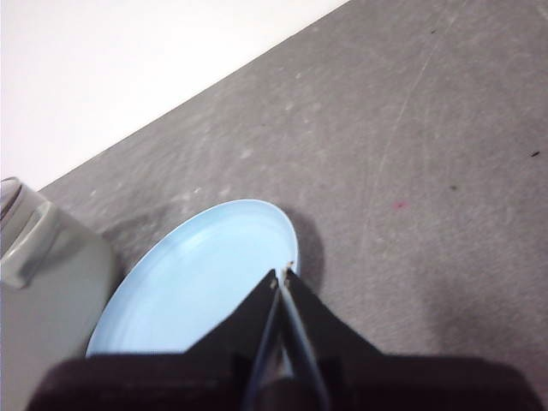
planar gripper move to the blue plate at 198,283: left by 7.2 centimeters, down by 11.6 centimeters
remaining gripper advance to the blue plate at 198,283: 17.7 centimeters
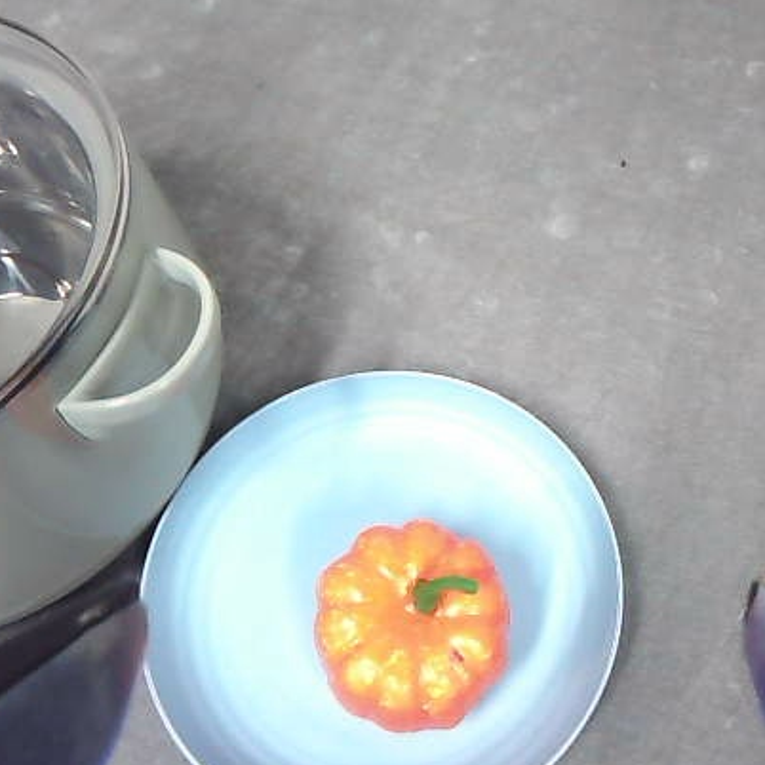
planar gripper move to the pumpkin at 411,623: left by 1.3 centimeters, down by 10.5 centimeters
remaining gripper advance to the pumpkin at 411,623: 15.4 centimeters
